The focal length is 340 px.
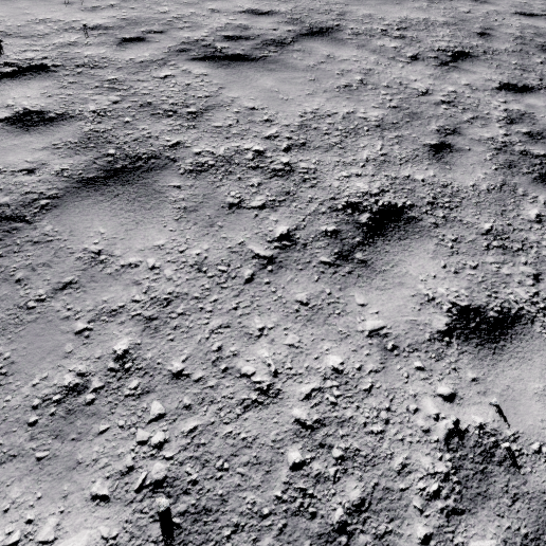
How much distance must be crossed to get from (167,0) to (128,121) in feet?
12.1

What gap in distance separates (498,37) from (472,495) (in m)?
7.16

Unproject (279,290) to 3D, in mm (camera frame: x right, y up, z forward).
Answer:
(50, -109, 2282)

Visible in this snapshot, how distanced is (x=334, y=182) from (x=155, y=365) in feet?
6.71

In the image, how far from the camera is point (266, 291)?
7.45ft

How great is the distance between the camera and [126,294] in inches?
86.4

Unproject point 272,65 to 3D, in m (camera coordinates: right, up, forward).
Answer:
(0.00, 2.69, 4.18)

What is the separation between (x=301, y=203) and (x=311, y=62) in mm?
2736

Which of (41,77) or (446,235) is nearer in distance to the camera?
(446,235)

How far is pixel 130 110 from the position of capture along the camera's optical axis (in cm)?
333

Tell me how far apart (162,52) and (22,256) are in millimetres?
3282

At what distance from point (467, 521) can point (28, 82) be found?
5052 mm

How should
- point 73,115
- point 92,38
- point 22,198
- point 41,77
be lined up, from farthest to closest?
point 92,38 > point 41,77 > point 73,115 > point 22,198

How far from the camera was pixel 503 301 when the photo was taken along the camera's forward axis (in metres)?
2.38

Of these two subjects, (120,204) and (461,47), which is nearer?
(120,204)

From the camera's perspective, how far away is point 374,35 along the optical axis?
16.7ft

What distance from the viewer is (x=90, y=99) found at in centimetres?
339

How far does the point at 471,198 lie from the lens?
298 centimetres

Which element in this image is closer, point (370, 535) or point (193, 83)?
point (370, 535)

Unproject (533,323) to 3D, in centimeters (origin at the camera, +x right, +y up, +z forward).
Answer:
(180, -34, 230)

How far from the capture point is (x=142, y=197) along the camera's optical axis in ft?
8.77

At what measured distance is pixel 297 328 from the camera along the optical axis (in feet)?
7.02

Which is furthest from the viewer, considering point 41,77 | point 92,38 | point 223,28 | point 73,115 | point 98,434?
point 223,28
